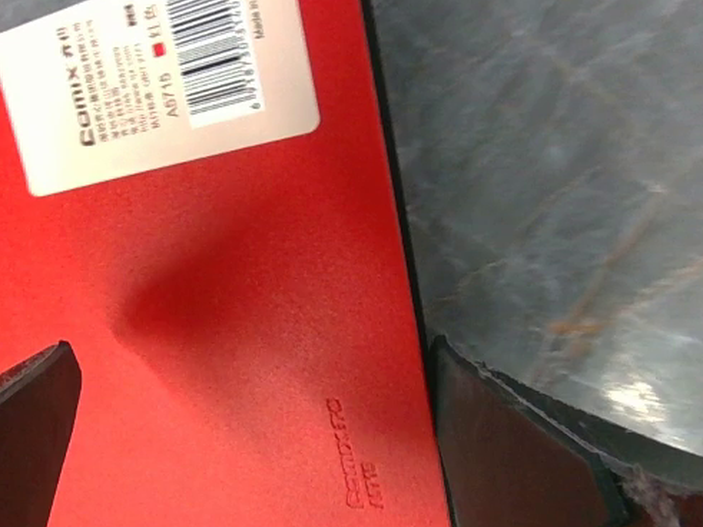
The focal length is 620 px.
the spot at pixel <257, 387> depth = 0.15m.
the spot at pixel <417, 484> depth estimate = 0.15m.
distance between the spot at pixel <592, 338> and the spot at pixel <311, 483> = 0.08m.
